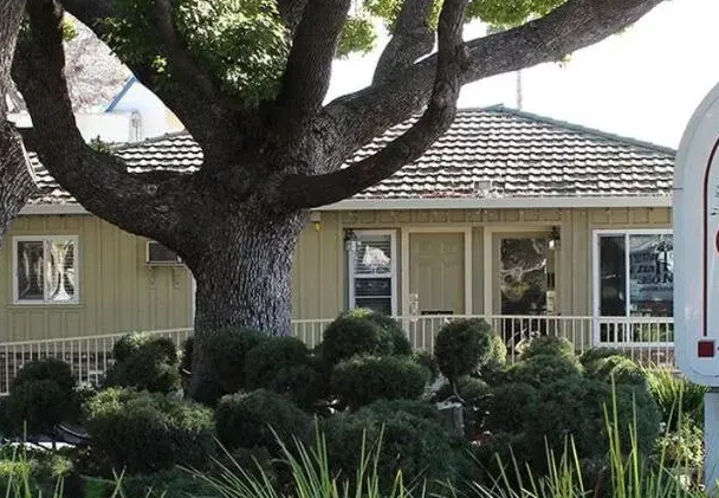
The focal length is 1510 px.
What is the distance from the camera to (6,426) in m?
11.3

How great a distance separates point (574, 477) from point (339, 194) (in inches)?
199

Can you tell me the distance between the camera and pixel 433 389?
1277 cm

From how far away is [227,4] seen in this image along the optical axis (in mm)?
12894

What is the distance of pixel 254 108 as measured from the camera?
1291cm

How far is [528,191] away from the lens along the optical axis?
21476mm

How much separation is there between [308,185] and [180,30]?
5.70ft

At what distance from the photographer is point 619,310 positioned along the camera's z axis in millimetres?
21872

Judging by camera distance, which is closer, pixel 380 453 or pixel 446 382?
pixel 380 453

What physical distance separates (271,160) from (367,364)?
3.58m

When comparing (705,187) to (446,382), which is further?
(446,382)

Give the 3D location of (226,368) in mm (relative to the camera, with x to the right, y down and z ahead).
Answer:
(-963, 865, 10848)

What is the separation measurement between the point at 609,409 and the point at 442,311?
14.5 m

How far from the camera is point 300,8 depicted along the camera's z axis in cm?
1525

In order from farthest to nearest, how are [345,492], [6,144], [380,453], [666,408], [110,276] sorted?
[110,276]
[666,408]
[6,144]
[380,453]
[345,492]

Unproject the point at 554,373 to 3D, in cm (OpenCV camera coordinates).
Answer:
(128, 82, 1000)

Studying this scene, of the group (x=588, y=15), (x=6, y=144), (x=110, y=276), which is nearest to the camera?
(x=6, y=144)

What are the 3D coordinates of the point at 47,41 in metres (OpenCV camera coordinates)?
(-2.70, -1.79, 12.97)

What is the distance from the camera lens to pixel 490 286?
22188 mm

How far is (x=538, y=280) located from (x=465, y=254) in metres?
1.14

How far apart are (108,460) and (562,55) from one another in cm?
806

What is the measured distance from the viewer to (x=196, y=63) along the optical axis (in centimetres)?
1263

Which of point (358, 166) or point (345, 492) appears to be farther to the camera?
point (358, 166)
